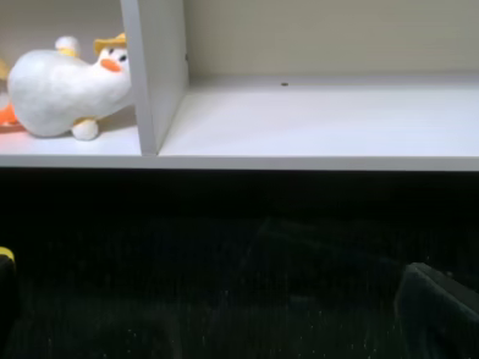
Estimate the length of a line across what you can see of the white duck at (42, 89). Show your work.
Physical span ≈ 7.4 cm
Edges: (41, 50), (45, 135)
Apparent span = √((45 − 41)² + (135 − 50)²) = 85 px
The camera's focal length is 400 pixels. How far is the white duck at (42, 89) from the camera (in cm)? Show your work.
Depth = focal length × physical span ÷ apparent span = 400 × 7.4 ÷ 85 = 34.8 cm
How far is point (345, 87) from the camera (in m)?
0.422
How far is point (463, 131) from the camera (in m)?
0.328
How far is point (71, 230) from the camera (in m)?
0.387
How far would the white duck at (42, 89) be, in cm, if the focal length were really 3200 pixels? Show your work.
Depth = focal length × physical span ÷ apparent span = 3200 × 7.4 ÷ 85 = 278.6 cm
